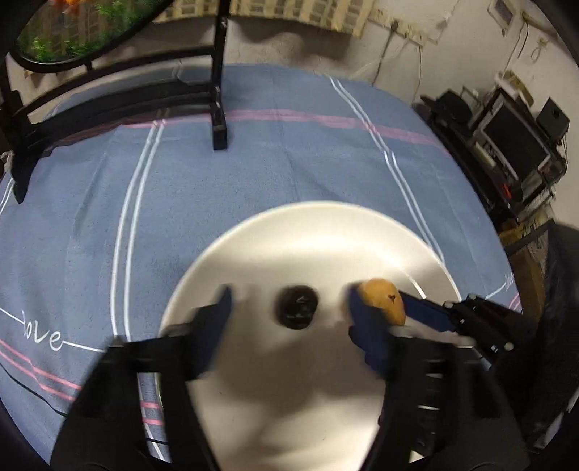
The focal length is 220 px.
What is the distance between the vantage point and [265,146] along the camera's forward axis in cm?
24.6

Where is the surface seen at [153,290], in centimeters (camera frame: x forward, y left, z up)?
(14.4, 10.5, -4.6)

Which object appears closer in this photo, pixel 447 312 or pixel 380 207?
pixel 447 312

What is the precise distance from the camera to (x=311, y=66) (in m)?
0.75

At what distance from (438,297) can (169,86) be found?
1.244 feet

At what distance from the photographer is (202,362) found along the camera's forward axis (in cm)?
7.6

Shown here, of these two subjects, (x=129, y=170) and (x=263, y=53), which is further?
(x=263, y=53)

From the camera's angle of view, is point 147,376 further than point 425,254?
No

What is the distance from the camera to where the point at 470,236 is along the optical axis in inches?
9.50

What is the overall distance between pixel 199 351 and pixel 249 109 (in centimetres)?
29.8

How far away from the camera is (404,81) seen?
820mm

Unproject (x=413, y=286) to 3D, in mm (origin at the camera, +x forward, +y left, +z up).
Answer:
(179, -115, -52)

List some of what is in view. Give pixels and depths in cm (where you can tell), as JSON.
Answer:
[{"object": "table", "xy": [290, 151], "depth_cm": 24.5}, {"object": "white plate", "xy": [325, 232], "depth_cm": 17.8}, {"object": "black stand", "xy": [217, 108], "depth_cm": 22.2}, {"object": "dark purple fruit", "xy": [298, 307], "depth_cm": 15.0}, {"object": "monitor", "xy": [513, 138]}]

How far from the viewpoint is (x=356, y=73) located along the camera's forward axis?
774mm

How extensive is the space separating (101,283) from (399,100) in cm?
63.1

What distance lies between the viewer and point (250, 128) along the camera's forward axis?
0.849 feet

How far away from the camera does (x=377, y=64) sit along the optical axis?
736mm

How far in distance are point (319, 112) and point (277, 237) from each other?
0.23m
